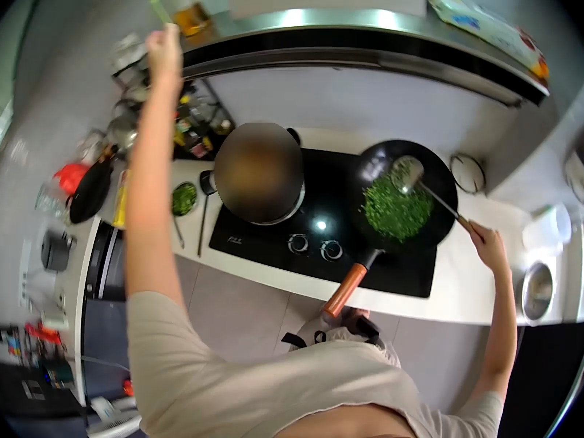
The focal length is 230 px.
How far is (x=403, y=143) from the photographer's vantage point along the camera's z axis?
53.2cm

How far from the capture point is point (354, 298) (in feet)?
1.98

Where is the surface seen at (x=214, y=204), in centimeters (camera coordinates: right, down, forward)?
(-28.4, -5.4, 79.1)

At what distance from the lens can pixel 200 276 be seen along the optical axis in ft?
5.14

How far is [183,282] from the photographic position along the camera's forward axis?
1446 mm

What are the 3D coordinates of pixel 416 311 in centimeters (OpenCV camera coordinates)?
(36.4, 26.9, 54.3)

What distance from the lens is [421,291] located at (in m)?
0.56

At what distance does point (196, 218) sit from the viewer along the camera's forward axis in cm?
80.0

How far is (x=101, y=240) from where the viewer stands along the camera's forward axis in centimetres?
105.9

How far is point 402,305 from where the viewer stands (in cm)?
56.4

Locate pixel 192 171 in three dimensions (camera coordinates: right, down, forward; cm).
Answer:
(-43.7, -21.1, 90.3)

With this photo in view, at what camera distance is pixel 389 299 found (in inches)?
22.85
